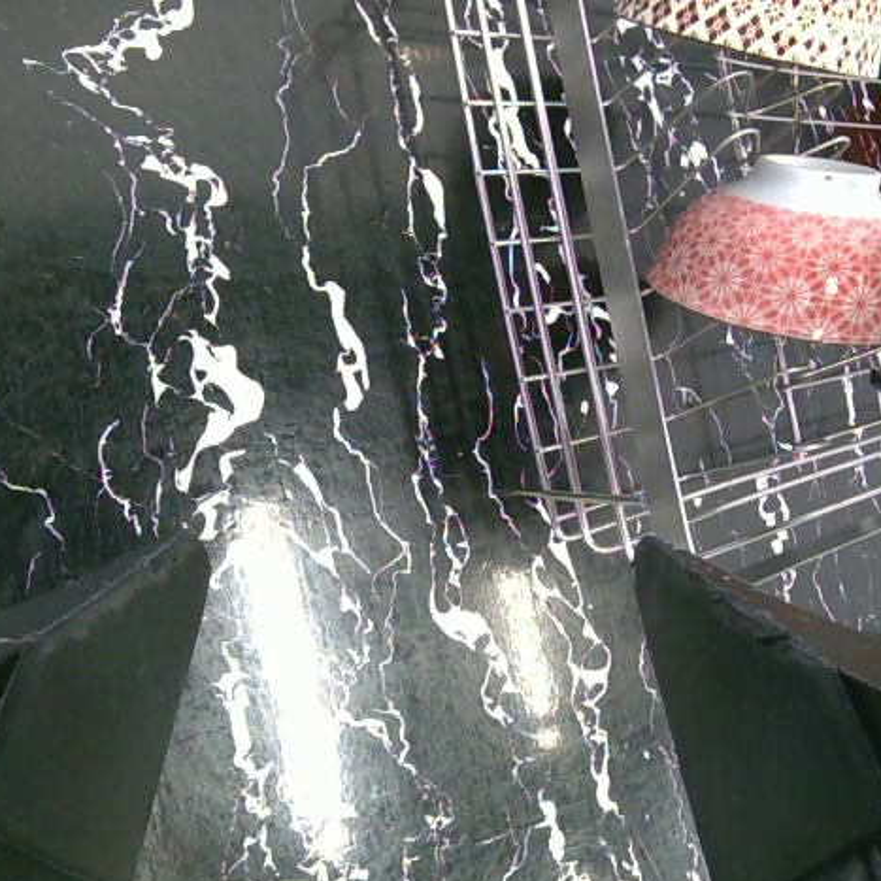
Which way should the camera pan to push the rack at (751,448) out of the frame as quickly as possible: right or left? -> Left
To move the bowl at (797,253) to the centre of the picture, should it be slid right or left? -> Left
